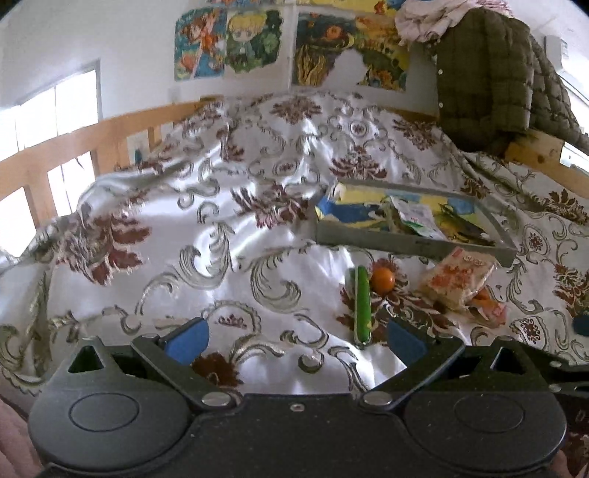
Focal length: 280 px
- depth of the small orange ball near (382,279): 13 inches
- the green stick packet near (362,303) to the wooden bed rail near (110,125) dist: 22 inches
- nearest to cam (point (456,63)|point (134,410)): point (134,410)
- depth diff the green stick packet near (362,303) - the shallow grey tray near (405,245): -4 inches
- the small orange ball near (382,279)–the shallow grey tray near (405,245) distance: 4 inches
